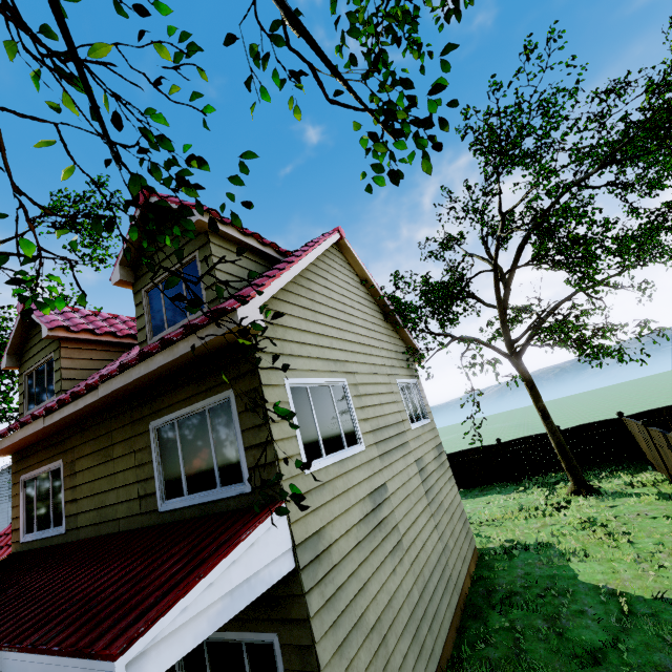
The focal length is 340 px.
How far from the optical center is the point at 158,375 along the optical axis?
5.31 m

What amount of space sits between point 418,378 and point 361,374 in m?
3.79

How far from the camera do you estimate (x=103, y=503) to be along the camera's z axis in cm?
604

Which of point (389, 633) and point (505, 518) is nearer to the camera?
point (389, 633)

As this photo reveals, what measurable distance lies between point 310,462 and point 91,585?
3.19 meters

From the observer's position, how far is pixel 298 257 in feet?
20.7

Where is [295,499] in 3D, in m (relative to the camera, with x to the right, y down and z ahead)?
(-0.39, 1.56, 3.22)

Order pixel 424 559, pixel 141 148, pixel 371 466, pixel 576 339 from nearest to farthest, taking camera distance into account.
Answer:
pixel 141 148 → pixel 371 466 → pixel 424 559 → pixel 576 339

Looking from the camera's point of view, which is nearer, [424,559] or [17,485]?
[424,559]

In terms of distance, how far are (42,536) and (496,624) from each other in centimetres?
950

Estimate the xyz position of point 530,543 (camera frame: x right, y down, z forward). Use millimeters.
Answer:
(5693, 6061, 9820)

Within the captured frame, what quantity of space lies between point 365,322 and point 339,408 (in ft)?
10.8

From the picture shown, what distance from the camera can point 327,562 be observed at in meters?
4.40

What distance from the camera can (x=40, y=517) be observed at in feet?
23.7

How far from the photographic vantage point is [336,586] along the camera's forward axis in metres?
4.38

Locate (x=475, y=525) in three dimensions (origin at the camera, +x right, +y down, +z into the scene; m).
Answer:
(5.11, 6.96, 12.34)

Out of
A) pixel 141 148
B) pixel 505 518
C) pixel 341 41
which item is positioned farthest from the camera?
pixel 505 518

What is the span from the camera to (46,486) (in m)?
7.24

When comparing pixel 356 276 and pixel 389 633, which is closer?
pixel 389 633

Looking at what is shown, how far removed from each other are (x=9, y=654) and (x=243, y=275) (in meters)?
5.02

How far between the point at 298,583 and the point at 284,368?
2.52 metres

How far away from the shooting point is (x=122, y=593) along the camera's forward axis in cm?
324

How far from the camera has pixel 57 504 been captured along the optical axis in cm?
694
